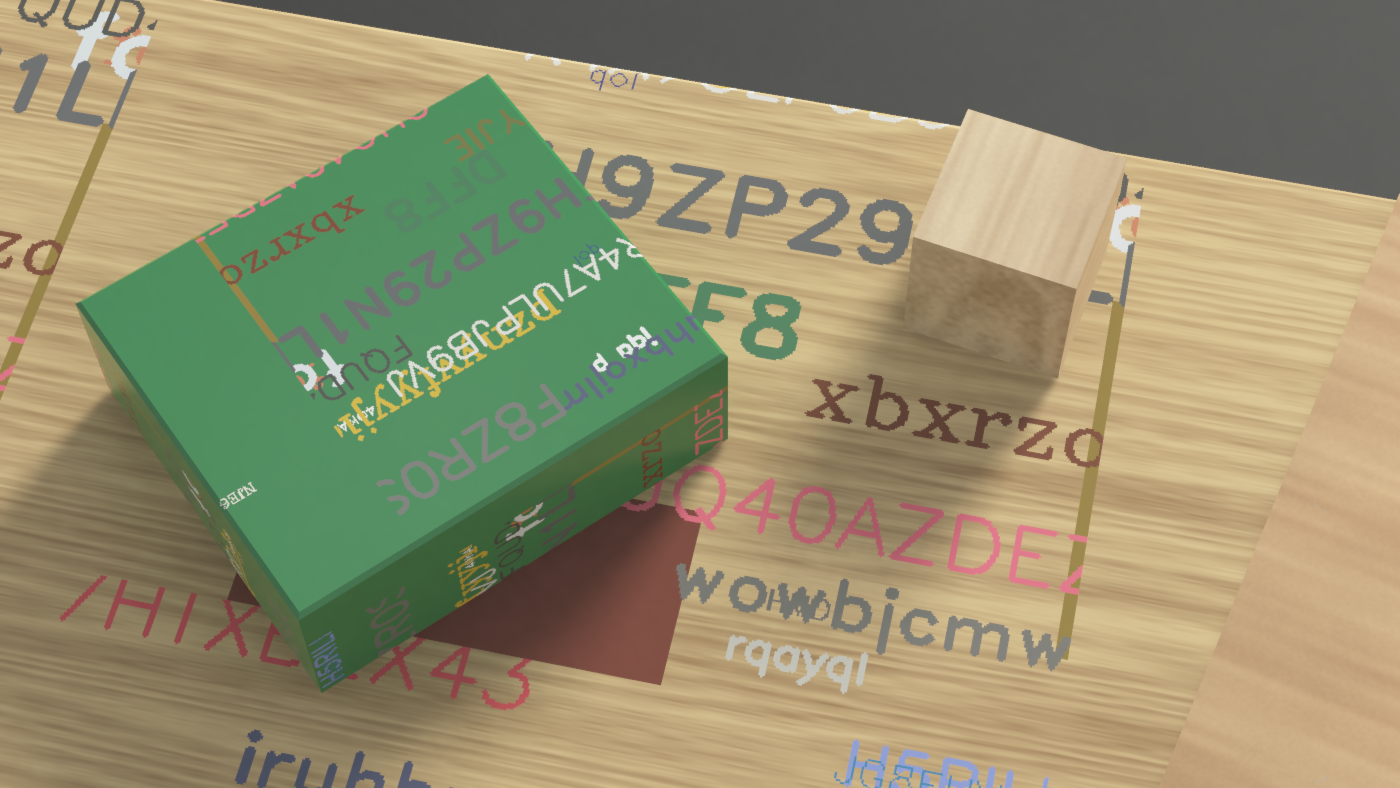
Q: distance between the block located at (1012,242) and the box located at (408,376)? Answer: approximately 10.3 cm
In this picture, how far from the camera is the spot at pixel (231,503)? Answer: approximately 41.0 cm
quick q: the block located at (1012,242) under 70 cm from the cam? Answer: yes
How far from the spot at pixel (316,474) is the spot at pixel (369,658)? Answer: approximately 3.3 cm
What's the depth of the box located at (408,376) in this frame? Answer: approximately 42.1 cm
